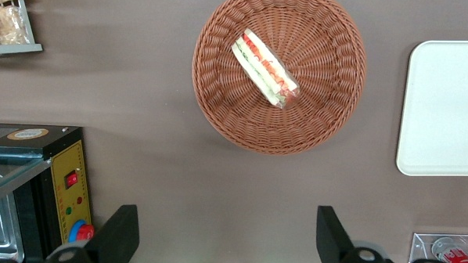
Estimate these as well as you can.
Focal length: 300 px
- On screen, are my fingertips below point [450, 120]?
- yes
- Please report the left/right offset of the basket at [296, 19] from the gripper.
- 9 centimetres to the right
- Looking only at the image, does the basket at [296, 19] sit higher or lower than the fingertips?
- higher
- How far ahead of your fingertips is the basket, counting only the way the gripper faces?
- ~40 centimetres
